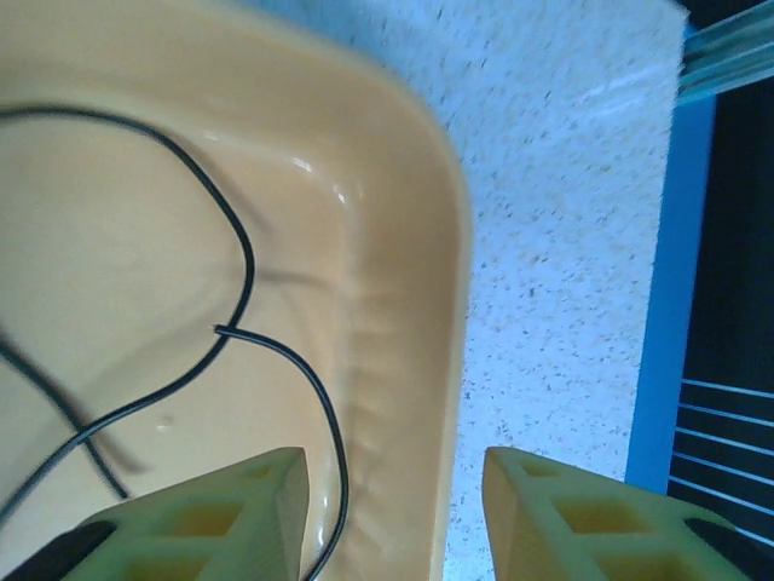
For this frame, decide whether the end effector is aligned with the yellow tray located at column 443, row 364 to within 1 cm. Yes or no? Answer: No
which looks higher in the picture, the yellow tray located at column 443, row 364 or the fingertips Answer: In the picture, the yellow tray located at column 443, row 364 appears higher than the fingertips.
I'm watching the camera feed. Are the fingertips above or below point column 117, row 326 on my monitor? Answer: The fingertips appear below point column 117, row 326 in the photo.
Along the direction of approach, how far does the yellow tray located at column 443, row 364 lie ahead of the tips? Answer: 0.062 m more.
